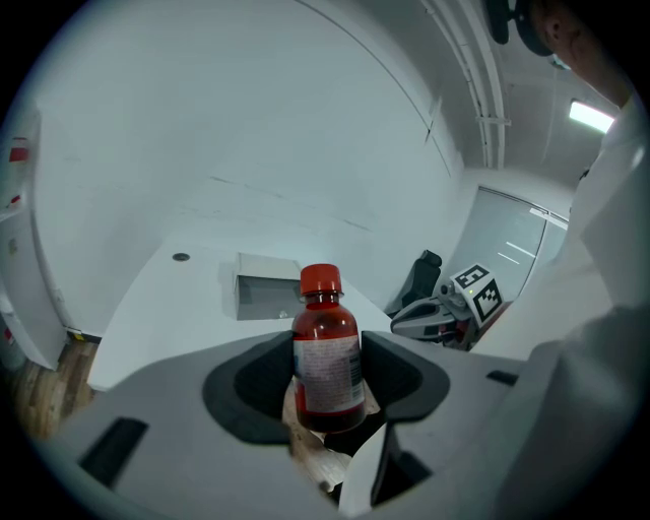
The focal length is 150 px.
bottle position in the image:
(328, 354)
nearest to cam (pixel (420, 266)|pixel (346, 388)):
pixel (346, 388)
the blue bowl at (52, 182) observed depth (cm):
not visible
